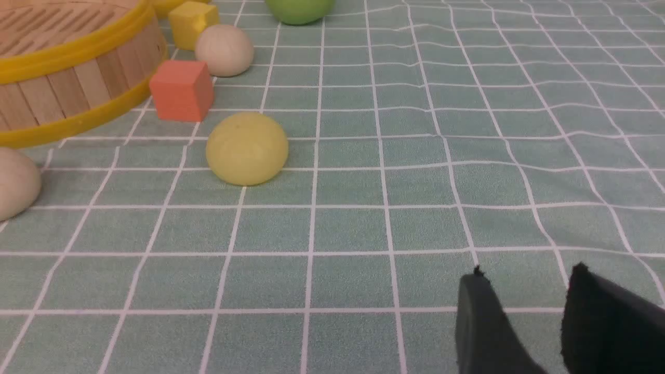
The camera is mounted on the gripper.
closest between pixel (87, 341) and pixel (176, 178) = pixel (87, 341)
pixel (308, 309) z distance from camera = 247mm
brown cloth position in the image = brown cloth not visible
